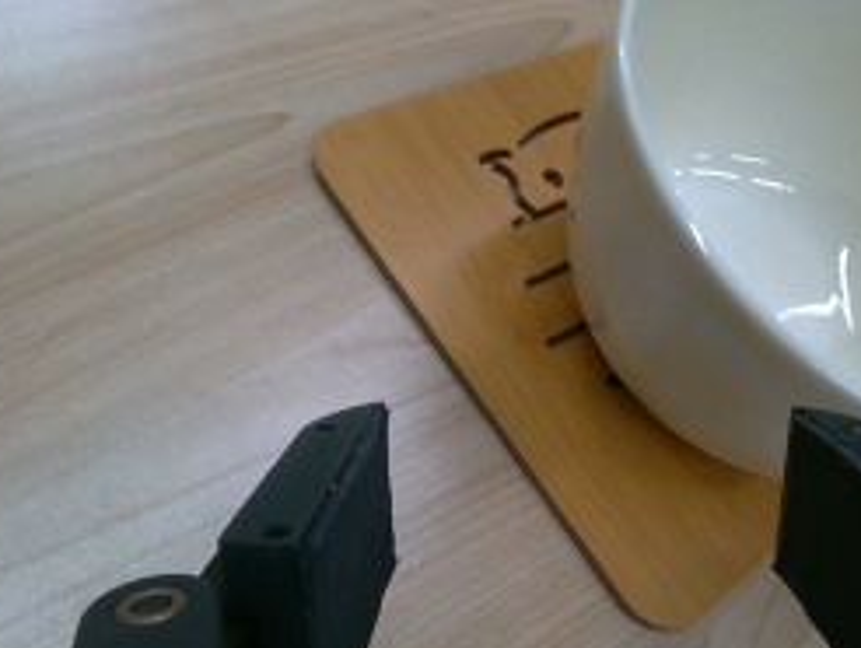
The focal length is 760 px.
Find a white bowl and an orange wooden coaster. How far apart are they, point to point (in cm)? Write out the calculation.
White bowl: at (852, 246), depth ≈ 19.7 cm
Orange wooden coaster: at (446, 166), depth ≈ 18.6 cm
Offset in the image plane ≈ 10.6 cm
Depth offset = 19.7 - 18.6 = 1.1 cm
Distance = sqrt(offset in the image plane^2 + depth offset^2) = sqrt(10.6^2 + 1.1^2) = 10.7 cm
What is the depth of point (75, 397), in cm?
13.8
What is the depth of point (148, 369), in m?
0.145
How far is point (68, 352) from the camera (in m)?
0.141
